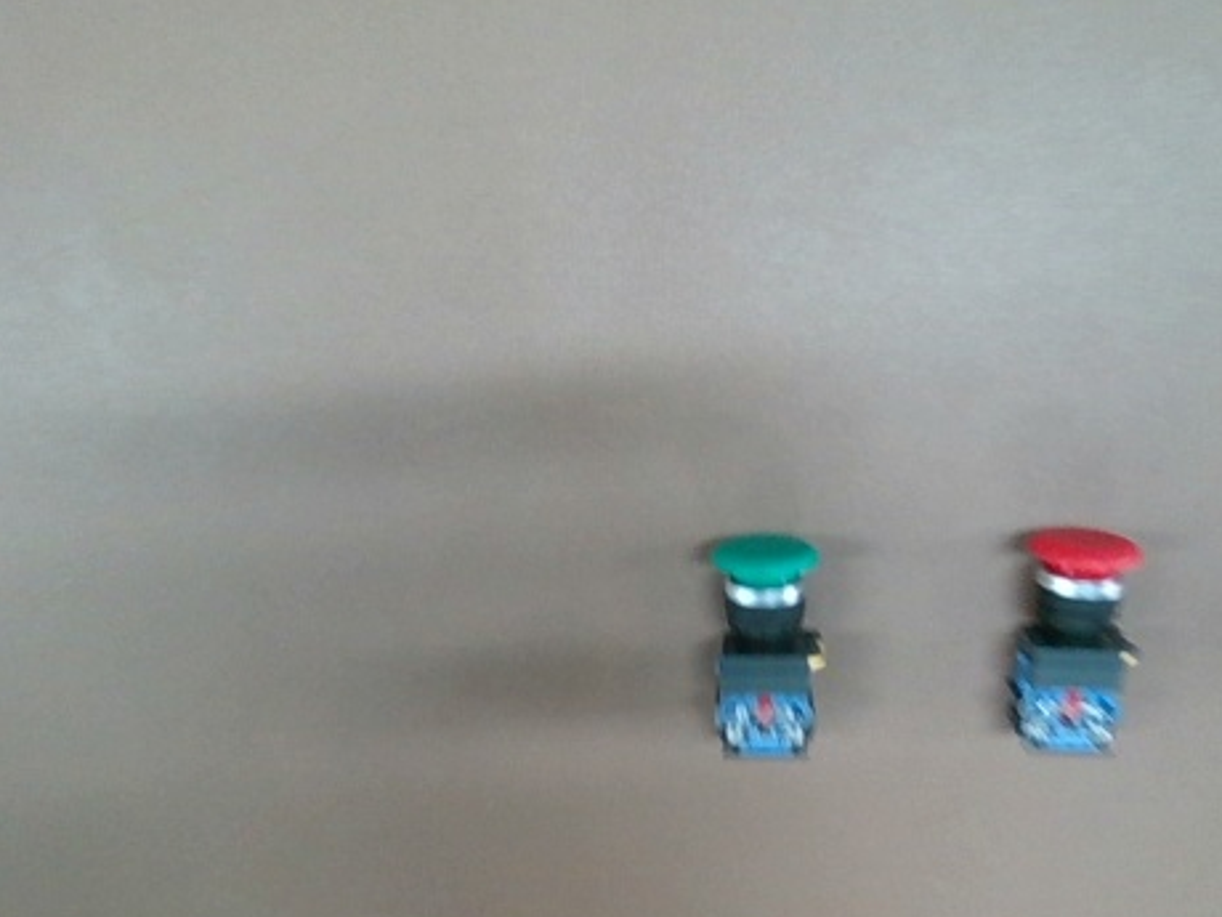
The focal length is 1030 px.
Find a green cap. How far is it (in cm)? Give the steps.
Location: (763, 559)
Endpoints: (713, 560), (819, 560)
Size in pixels = 819 - 713 = 106 px
Actual size: about 3.8 cm
Depth = focal length * actual size / size in pixels = 1030 * 3.8 / 106 = 36.9 cm
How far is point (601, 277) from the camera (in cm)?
35.9
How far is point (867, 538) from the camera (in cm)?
38.1
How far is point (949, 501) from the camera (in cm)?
37.6
